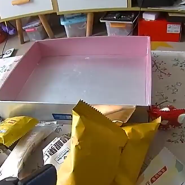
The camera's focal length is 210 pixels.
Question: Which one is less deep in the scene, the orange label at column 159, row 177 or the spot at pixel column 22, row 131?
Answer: Of the orange label at column 159, row 177 and the spot at pixel column 22, row 131, the one in front from the camera's view is the orange label at column 159, row 177.

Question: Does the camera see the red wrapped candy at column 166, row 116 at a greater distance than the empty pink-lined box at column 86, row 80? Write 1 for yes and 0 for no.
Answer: 0

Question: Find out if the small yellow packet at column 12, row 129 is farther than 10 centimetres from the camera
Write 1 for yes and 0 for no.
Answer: 1

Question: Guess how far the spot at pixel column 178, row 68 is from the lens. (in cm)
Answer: From the lens, the spot at pixel column 178, row 68 is about 39.1 centimetres away.

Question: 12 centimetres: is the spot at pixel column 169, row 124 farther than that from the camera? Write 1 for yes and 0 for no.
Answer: 1

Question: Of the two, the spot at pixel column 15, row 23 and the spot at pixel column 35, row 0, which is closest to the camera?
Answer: Looking at the spot at pixel column 15, row 23 and the spot at pixel column 35, row 0, what sits nearer the lens is the spot at pixel column 35, row 0.

